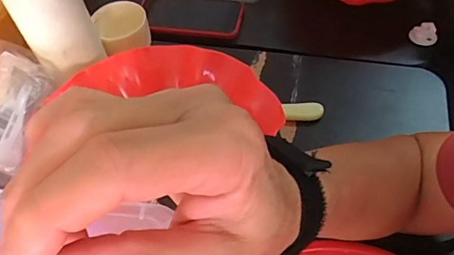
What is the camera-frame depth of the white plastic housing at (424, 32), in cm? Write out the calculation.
Edge pixels: (407, 35), (438, 35)
Real span across the view ≈ 3.8 cm
Apparent span = 438 - 407 = 31 px
Focal length ≈ 430 px
Depth = focal length × real span / apparent span = 430 × 3.8 / 31 = 52.7 cm
